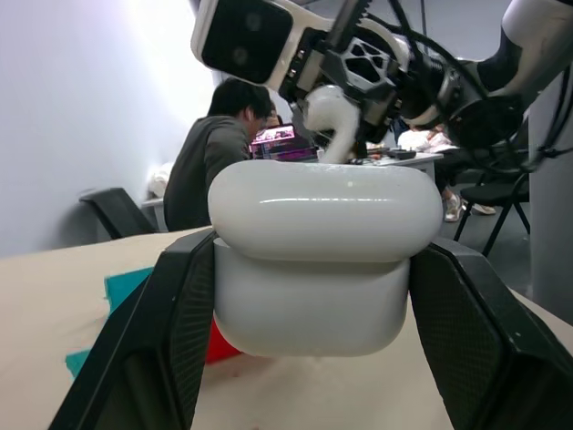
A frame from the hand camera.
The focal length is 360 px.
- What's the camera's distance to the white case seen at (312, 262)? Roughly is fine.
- about 86 mm
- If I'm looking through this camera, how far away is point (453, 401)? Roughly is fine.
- about 71 mm
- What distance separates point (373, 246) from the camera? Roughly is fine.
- about 80 mm
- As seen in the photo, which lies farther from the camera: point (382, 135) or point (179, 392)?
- point (382, 135)
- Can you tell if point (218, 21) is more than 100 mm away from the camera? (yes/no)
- yes
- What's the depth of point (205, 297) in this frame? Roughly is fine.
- about 83 mm
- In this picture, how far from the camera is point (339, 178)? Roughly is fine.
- about 82 mm
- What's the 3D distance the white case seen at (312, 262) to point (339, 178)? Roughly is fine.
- about 21 mm
